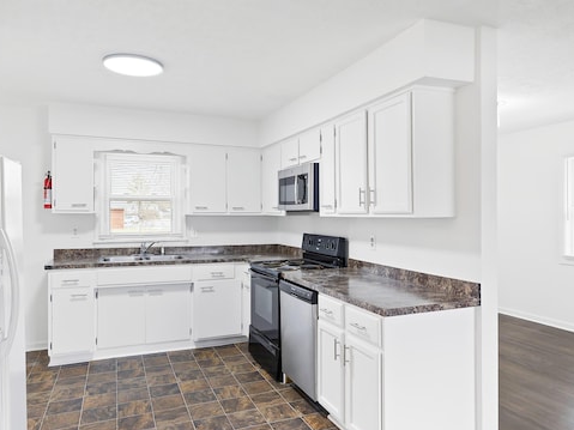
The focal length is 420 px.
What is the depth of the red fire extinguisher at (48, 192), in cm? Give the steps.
Edge pixels: (47, 171), (47, 209)
Real size ≈ 36.8 cm
Apparent size = 209 − 171 = 38 px
Distance = focal length × real size / apparent size = 420 × 36.8 / 38 = 406.7 cm
